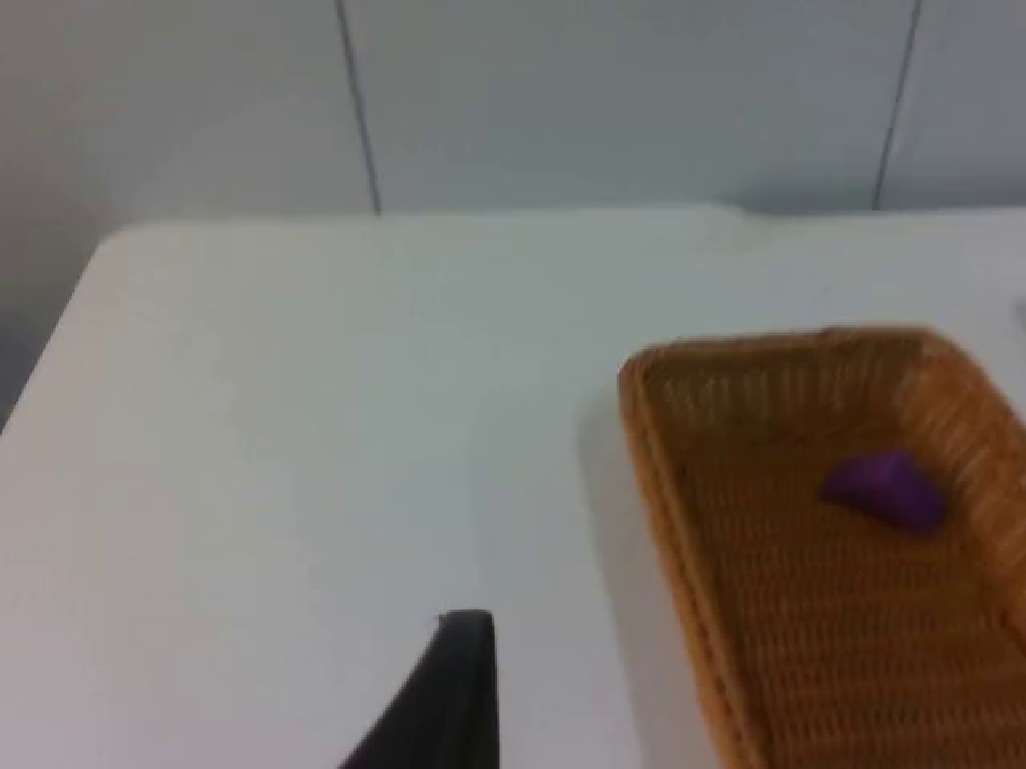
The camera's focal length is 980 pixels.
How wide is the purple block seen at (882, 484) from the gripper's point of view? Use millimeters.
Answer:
38
